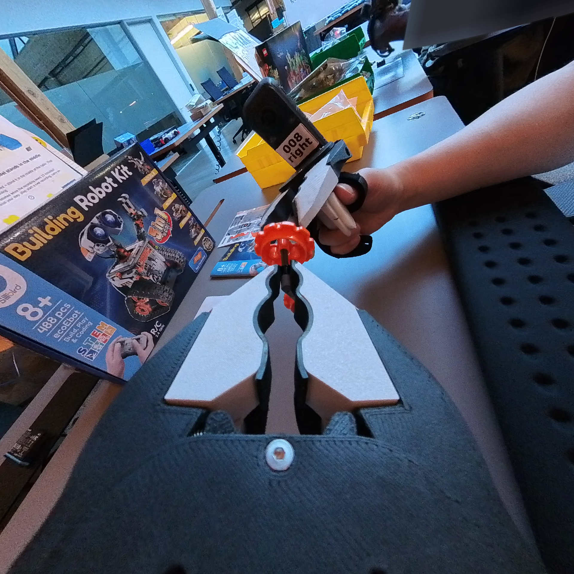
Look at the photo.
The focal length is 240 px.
Q: How far is the point at (258,381) from me, looking through this camera? Reply in plain English.
A: Roughly 7.0 centimeters from the viewpoint.
Q: Is the point at (140,27) nearer the camera than the point at (356,160), or is it the reverse? Reply in plain English.
A: The point at (356,160) is nearer.
Q: Along the viewing direction, how far away is the point at (256,221)? Reply in plain English.
A: 53.2 centimeters or so.
Q: How far away does the point at (337,504) sit from the point where this was shot? Reply in plain English.
A: 4.3 centimeters, roughly.
